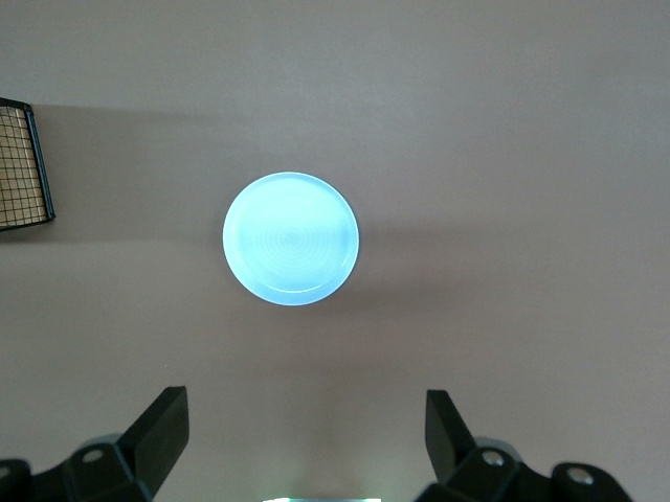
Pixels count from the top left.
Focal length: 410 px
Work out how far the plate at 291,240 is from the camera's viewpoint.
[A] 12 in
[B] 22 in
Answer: B
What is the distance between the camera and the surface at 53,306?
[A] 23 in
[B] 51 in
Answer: A
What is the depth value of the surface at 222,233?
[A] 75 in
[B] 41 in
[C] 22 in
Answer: C
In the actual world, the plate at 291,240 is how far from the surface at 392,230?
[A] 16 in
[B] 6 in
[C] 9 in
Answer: B
